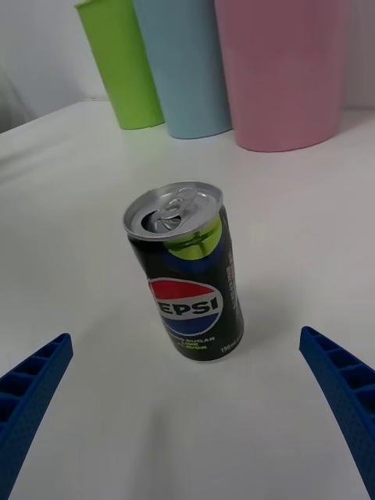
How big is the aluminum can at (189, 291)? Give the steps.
True size ~ 11.1 cm
Edge pixels: (168, 185), (204, 361)
Size in pixels = sqrt((204 - 168)**2 + (361 - 185)**2) = 180 px
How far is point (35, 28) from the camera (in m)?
1.040
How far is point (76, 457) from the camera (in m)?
0.170
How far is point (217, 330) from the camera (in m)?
0.180
